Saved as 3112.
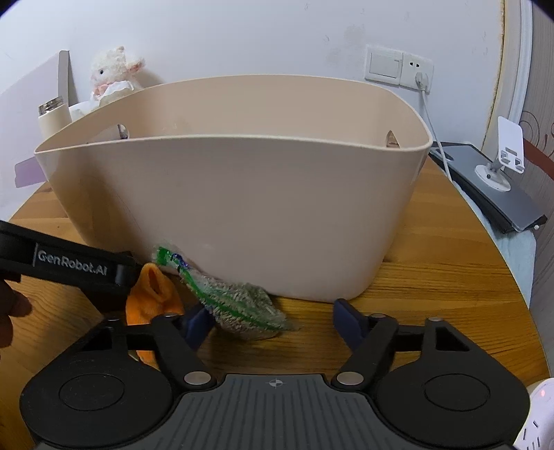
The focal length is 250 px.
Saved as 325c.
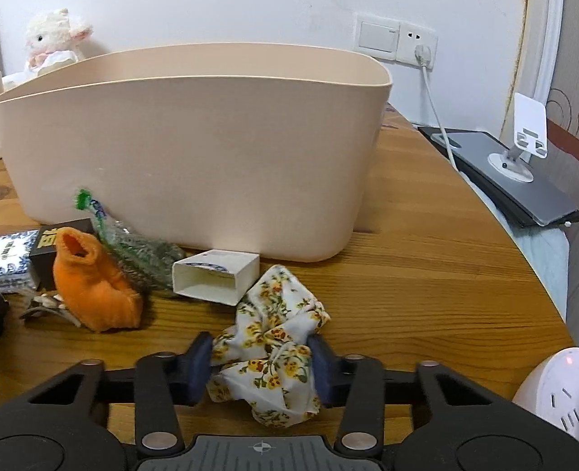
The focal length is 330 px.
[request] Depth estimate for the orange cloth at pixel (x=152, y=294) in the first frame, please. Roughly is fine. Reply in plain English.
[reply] I'd estimate 133 millimetres.
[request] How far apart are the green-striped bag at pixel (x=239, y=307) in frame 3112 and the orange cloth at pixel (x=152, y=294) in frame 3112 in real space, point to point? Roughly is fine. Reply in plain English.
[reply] Around 54 millimetres, point to point.
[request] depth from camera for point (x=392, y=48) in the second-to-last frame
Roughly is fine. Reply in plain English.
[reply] Maybe 418 millimetres.
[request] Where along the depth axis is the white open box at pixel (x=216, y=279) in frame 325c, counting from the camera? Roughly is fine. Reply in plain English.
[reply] About 160 millimetres from the camera.
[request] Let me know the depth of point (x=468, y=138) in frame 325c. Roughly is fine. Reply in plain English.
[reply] Its depth is about 606 millimetres.
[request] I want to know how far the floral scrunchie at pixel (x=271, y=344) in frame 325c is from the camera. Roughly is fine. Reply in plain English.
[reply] Roughly 128 millimetres.
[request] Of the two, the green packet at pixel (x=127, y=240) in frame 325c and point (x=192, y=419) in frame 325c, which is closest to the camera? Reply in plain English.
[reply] Point (x=192, y=419) in frame 325c, I think.
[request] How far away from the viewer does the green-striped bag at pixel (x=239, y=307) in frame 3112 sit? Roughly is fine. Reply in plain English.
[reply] About 120 millimetres.
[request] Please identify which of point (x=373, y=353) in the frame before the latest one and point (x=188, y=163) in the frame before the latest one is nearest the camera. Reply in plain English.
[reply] It's point (x=373, y=353) in the frame before the latest one.
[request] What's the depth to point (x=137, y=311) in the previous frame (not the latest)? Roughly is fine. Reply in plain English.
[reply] Point (x=137, y=311) in the previous frame (not the latest) sits about 128 millimetres away.
